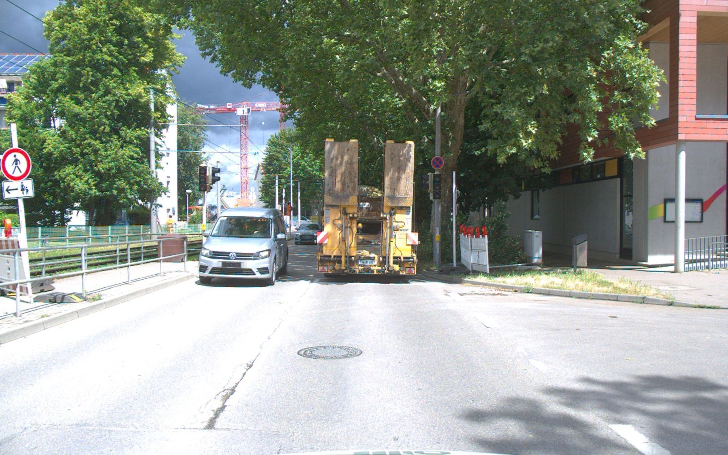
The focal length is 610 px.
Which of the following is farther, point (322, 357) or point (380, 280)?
point (380, 280)

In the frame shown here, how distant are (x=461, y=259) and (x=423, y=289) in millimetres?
7246

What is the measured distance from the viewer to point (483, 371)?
641 cm

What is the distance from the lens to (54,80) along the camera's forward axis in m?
38.0

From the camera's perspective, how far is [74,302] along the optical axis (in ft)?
33.0

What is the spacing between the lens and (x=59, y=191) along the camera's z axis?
3554cm

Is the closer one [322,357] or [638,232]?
[322,357]

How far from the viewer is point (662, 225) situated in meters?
20.7

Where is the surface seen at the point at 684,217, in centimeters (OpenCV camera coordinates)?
(891, -18, 1732)

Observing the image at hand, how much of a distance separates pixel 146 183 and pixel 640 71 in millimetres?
33537

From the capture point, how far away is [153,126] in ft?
133

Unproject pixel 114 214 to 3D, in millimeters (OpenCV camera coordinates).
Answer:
(-19041, -688, 45584)

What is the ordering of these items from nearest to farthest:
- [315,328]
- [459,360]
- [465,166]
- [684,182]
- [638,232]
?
[459,360], [315,328], [684,182], [638,232], [465,166]

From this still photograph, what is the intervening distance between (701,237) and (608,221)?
133 inches

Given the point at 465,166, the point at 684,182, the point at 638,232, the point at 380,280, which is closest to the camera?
the point at 380,280

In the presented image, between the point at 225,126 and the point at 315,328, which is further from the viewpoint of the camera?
the point at 225,126

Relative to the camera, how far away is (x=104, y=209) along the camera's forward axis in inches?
1674

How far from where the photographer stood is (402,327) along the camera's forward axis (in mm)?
8984

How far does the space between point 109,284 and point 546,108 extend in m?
11.5

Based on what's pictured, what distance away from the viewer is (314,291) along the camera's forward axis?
1357 centimetres

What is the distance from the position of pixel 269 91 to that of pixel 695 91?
908 inches

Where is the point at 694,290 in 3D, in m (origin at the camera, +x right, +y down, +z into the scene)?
(6.88, 1.34, 12.96)

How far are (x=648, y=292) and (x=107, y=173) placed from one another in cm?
3373
